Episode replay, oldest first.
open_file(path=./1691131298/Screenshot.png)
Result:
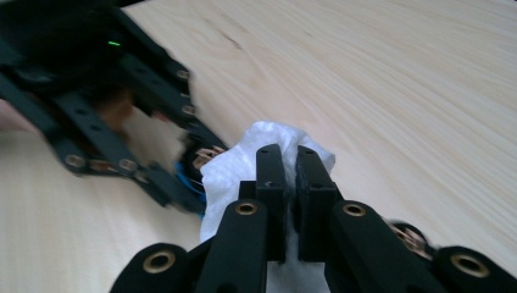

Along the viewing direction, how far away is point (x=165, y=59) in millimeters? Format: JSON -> {"answer_mm": 151}
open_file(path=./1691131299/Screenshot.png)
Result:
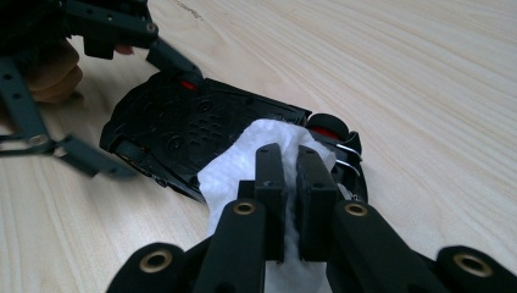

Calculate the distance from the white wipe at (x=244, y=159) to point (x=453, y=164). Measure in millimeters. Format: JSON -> {"answer_mm": 126}
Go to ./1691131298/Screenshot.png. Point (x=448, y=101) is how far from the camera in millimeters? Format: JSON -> {"answer_mm": 236}
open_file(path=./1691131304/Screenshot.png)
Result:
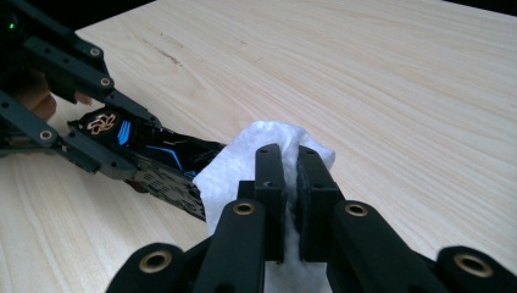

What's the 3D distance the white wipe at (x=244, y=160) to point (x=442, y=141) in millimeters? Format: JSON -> {"answer_mm": 190}
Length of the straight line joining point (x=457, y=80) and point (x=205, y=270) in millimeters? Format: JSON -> {"answer_mm": 300}
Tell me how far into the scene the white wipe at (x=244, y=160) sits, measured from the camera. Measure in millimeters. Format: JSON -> {"answer_mm": 93}
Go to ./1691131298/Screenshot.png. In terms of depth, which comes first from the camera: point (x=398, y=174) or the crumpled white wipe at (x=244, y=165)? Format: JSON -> {"answer": "crumpled white wipe at (x=244, y=165)"}
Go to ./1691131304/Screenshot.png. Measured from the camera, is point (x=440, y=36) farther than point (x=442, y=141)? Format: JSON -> {"answer": true}
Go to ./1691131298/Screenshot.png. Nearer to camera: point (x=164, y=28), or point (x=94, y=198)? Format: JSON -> {"answer": "point (x=94, y=198)"}
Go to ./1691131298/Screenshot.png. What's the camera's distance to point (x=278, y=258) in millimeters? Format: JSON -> {"answer_mm": 75}
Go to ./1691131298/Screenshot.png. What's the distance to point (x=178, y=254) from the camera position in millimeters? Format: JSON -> {"answer_mm": 55}
